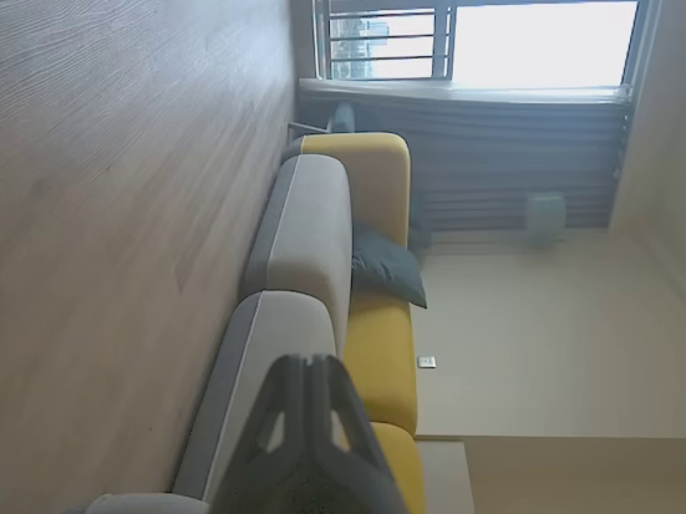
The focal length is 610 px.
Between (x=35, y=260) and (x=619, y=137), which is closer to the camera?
(x=35, y=260)

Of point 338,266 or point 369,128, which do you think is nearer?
point 338,266

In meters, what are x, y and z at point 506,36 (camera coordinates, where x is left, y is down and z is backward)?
(-0.995, -1.355, -3.879)

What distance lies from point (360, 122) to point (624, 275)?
1.93 m

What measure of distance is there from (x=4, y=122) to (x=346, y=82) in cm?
323.2

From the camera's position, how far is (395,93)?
3.83 m

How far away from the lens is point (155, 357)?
1330 mm

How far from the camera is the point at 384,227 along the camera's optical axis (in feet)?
10.60

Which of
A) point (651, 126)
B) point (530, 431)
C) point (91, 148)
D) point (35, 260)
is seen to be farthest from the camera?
point (651, 126)

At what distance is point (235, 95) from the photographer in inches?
85.90

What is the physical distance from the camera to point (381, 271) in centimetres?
290.5

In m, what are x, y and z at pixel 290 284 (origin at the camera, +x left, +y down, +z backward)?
(0.188, 0.098, -2.107)

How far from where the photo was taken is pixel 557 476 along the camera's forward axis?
2.83m

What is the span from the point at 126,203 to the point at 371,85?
114.08 inches

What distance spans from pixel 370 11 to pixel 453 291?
70.32 inches

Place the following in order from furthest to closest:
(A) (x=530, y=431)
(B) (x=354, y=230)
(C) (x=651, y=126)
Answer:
(C) (x=651, y=126) > (B) (x=354, y=230) > (A) (x=530, y=431)

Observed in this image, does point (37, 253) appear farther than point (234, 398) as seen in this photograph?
No

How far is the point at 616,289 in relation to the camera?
12.335ft

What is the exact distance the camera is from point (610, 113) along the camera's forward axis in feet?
12.68

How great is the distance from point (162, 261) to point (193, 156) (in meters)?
0.39

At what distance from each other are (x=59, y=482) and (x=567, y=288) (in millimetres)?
3359

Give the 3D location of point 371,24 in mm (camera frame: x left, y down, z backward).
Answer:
(-165, -1430, -3861)

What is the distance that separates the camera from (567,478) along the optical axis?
9.317ft
